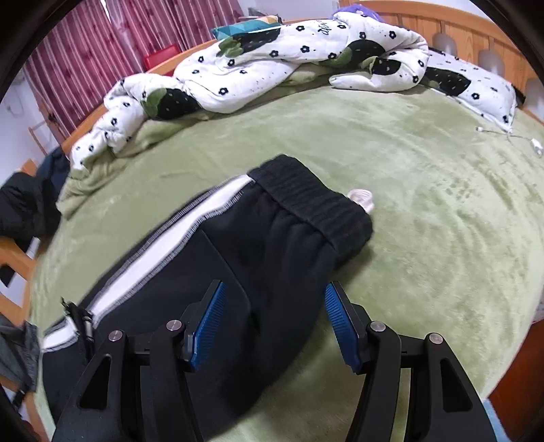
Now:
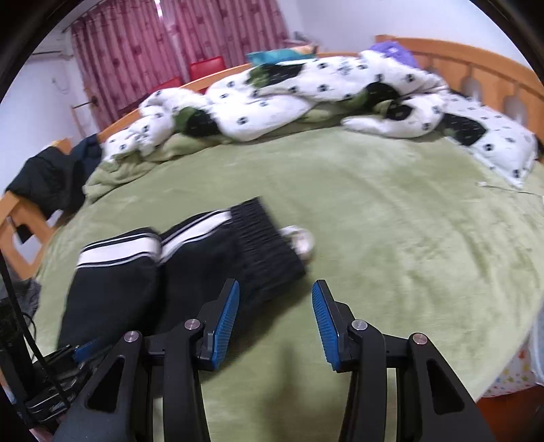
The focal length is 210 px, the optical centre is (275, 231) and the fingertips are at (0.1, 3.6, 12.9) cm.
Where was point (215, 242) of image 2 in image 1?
[243, 206]
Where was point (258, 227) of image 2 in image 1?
[298, 180]
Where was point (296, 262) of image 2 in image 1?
[363, 212]
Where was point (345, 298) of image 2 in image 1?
[416, 246]
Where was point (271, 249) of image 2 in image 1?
[325, 201]
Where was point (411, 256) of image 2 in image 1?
[453, 196]
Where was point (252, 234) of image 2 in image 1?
[292, 188]
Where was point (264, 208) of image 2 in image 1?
[296, 160]
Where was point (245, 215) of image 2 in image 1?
[275, 169]
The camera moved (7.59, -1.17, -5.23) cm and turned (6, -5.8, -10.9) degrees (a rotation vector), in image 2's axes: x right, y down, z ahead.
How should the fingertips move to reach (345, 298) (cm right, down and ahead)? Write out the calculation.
Match in image 1: (416, 246)
Lens distortion: too large to triangulate
Depth ≈ 21.1 cm
Right of the camera ≈ 7.5 cm
Down from the camera ≈ 7.2 cm
From the fingertips = (right, down, depth) − fingertips = (7.5, 7.2, 21.1) − (0.1, 3.6, 12.9) = (7.4, 3.6, 8.2) cm
Between the fingers? no
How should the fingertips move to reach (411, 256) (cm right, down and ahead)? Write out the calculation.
Match in image 1: (453, 196)
Lens distortion: too large to triangulate
Depth ≈ 22.3 cm
Right of the camera ≈ 17.1 cm
Down from the camera ≈ 3.1 cm
From the fingertips = (right, down, depth) − fingertips = (17.1, 3.1, 22.3) − (0.1, 3.6, 12.9) = (17.0, -0.5, 9.4) cm
Between the fingers? no
